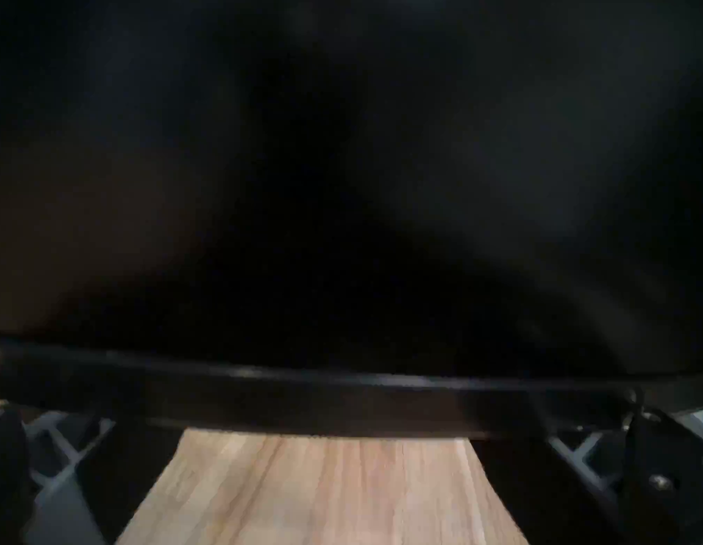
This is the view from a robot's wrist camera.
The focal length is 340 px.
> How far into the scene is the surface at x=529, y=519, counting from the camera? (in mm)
Roughly 65 mm
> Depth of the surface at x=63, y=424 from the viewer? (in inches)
Roughly 2.2 in
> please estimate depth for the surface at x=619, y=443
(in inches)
Roughly 2.4 in
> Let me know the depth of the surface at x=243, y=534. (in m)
Roughly 0.126 m
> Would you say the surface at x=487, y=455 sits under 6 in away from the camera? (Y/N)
Y
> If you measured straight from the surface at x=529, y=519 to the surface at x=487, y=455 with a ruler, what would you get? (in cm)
Roughly 1.9 cm
